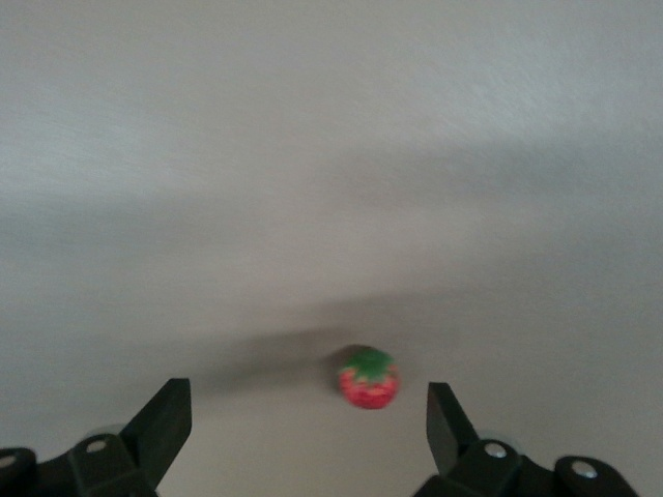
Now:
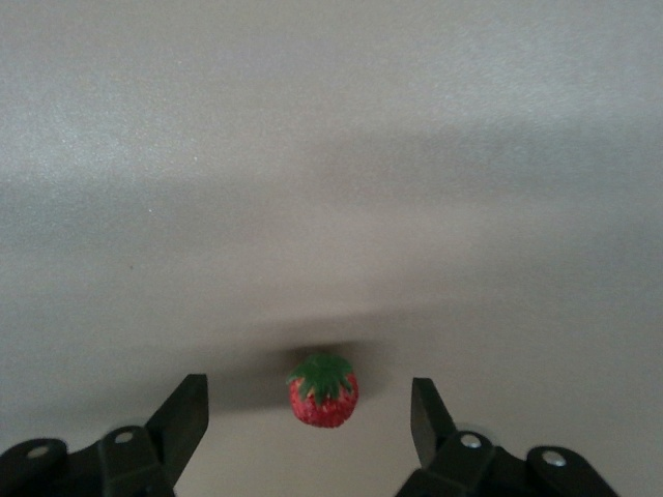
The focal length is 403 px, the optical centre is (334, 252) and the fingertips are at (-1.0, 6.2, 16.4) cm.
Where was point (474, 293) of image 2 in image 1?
[481, 286]
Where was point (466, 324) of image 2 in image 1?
[473, 315]
